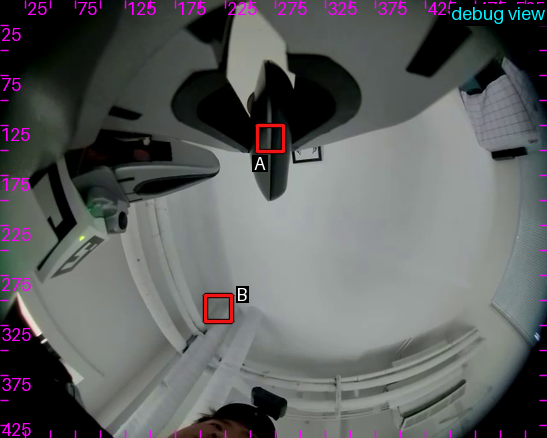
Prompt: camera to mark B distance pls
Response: 93.5 cm

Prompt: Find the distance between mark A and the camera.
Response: 7.7 cm

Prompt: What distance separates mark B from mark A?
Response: 129.0 cm

